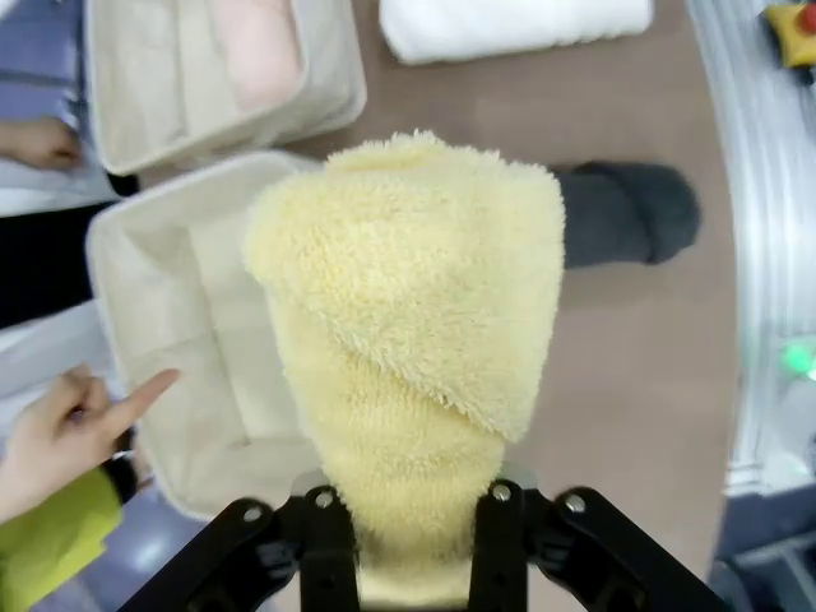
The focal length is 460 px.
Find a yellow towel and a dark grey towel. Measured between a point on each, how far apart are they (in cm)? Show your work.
Yellow towel: at (406, 260), depth ≈ 8.5 cm
Dark grey towel: at (630, 211), depth ≈ 29.3 cm
Difference in the image plane ≈ 16.9 cm
Depth difference = 29.3 - 8.5 = 20.8 cm
Distance = sqrt(difference in the image plane^2 + depth difference^2) = sqrt(16.9^2 + 20.8^2) = 26.8 cm
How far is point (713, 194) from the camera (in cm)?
33.4
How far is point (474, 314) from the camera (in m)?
0.091
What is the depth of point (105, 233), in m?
0.330
